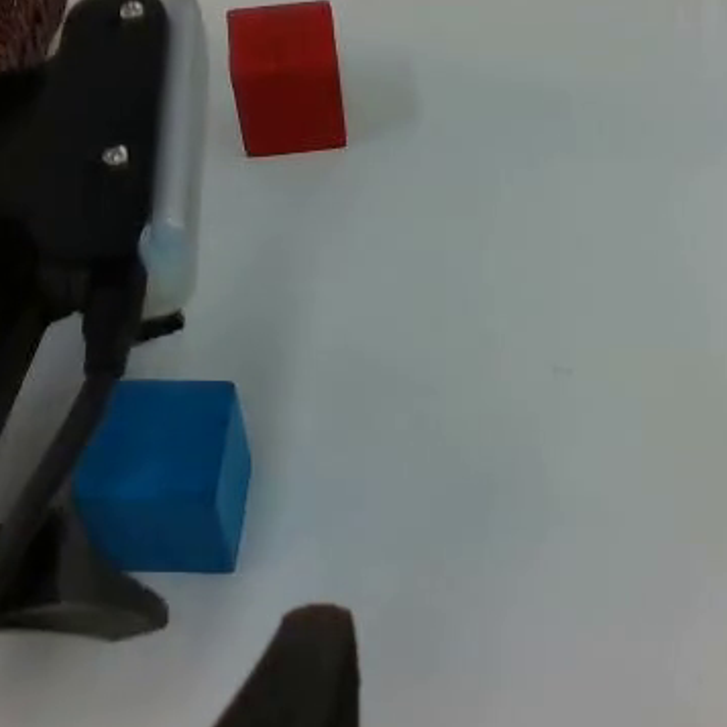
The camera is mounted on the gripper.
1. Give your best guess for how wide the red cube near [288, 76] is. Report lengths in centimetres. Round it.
Roughly 5 cm.
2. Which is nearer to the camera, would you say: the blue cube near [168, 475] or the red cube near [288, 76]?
The blue cube.
